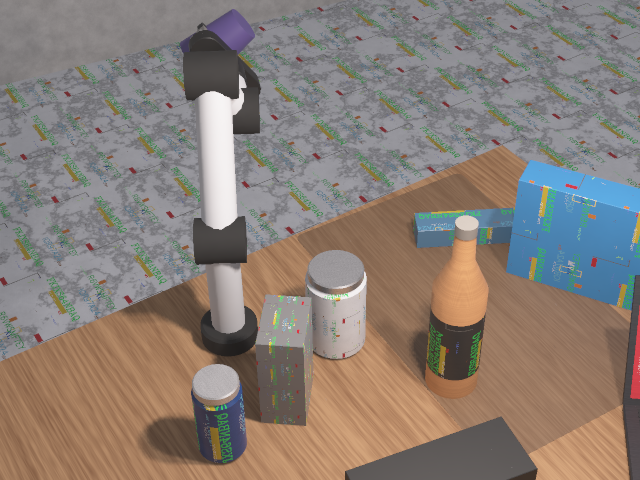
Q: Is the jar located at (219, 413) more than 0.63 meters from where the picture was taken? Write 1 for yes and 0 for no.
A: 1
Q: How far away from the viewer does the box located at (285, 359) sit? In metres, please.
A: 1.42 meters.
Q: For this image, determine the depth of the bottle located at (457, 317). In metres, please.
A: 1.43 meters.
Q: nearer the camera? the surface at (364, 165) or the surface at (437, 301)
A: The surface at (437, 301).
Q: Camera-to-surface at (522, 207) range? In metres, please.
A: 1.64 meters.
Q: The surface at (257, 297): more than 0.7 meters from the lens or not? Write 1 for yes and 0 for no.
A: 1
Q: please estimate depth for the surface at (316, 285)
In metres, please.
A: 1.51 meters.
